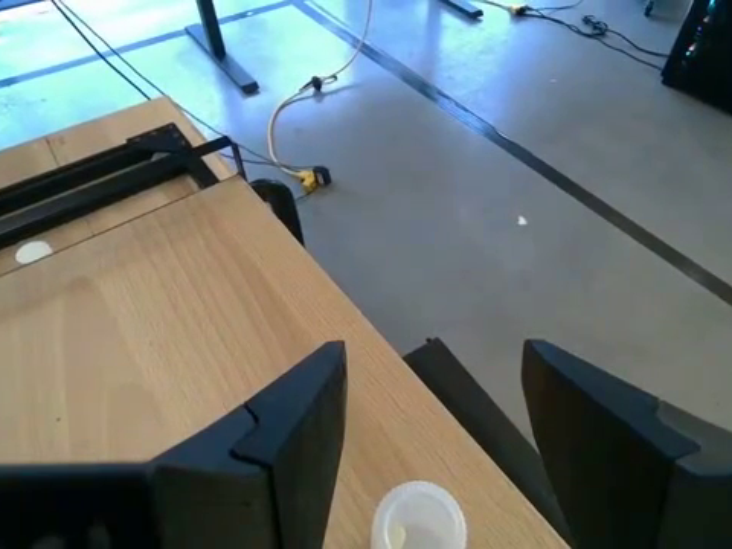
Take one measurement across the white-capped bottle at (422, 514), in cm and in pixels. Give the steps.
Actual span ≈ 3.1 cm
Endpoints: (374, 514), (462, 514)
Span in the image = 462 − 374 = 88 px
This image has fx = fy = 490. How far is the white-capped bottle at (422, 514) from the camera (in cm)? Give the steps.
Depth = focal length × actual span / span in the image = 490 × 3.1 / 88 = 17.3 cm
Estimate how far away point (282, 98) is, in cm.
230.5
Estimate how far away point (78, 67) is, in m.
2.435
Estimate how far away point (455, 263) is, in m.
1.661
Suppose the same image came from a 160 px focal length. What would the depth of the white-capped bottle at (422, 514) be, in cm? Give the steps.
Depth = focal length × actual span / span in the image = 160 × 3.1 / 88 = 5.6 cm
